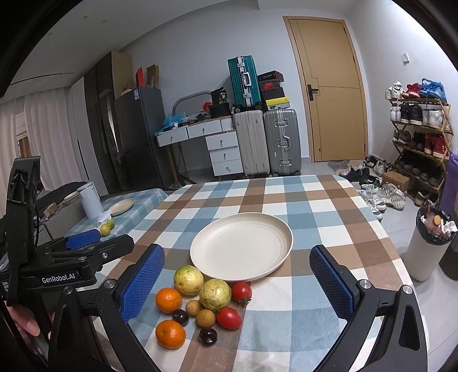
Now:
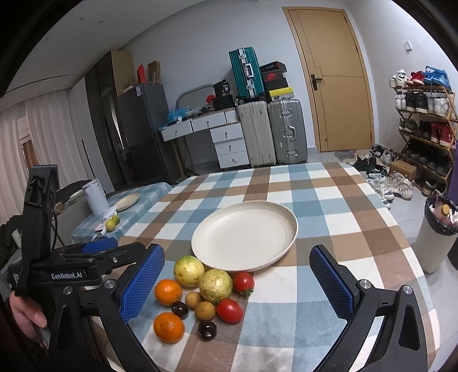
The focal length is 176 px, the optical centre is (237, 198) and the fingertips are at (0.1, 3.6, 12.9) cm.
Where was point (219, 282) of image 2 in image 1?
[220, 292]
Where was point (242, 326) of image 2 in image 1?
[240, 332]
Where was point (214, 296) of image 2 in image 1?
[214, 304]
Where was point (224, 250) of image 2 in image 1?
[222, 260]
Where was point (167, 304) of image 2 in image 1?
[167, 312]
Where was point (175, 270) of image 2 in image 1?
[176, 279]
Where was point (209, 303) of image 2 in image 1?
[209, 311]
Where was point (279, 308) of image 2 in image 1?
[275, 315]
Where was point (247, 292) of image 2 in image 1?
[245, 301]
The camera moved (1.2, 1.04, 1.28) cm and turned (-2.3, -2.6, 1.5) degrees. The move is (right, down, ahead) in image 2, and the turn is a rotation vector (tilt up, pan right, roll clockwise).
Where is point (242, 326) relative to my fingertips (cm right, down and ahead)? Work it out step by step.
In image 1: (240, 332)
Lens distortion: too large to triangulate
Estimated depth ~ 18.3 cm
Right of the camera ~ 0.6 cm
Down from the camera ~ 16.5 cm
Offset = (right, down, depth) - fingertips = (0.6, 16.5, 18.3) - (0.1, 3.6, 12.9) = (0.5, 12.9, 5.4) cm
Would closing now pinch that exact spot? no
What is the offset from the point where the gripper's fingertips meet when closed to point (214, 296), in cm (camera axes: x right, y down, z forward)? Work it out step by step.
In image 1: (214, 304)
Lens distortion: noticeable, but triangulation still works here
Without the rotation = (214, 304) rotated by (2.3, 2.6, -1.5) degrees = (225, 295)
Disparity in x = 225 - 214 = 11 px
Pixels from centre = 225 - 237 = -12 px
Depth = (focal length * move right - pixels from centre * move ahead) / disparity = (176 * 1.2 - (-12) * 1.28) / 11 = (211.2 - (-15.36)) / 11 = 226.56 / 11 = 20.6 cm
Right of the camera ~ -3.0 cm
Down from the camera ~ 13.0 cm
Offset = (right, down, depth) - fingertips = (-3.0, 13.0, 20.6) - (0.1, 3.6, 12.9) = (-3.1, 9.4, 7.7) cm
Would closing now pinch that exact spot? no
